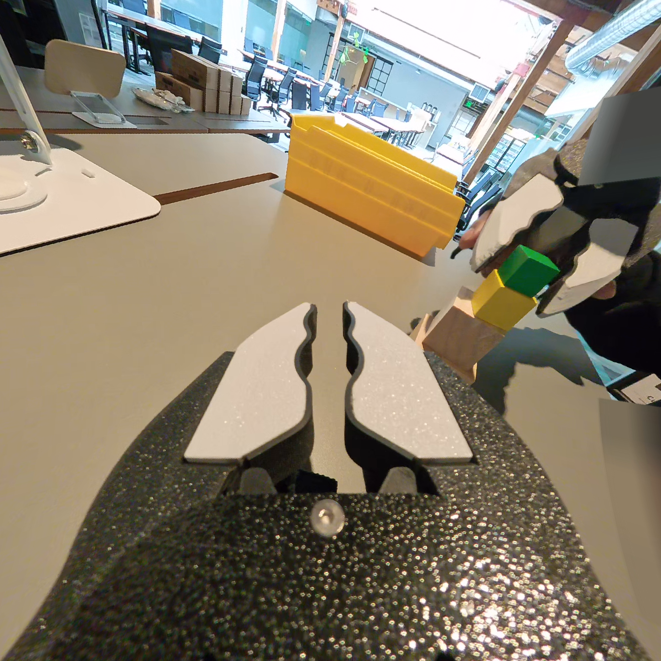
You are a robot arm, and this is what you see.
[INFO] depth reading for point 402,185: 41 centimeters.
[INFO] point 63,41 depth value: 113 centimeters.
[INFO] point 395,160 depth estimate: 56 centimeters.
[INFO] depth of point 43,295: 18 centimeters.
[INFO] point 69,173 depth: 28 centimeters.
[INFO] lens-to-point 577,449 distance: 26 centimeters.
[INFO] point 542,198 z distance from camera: 19 centimeters.
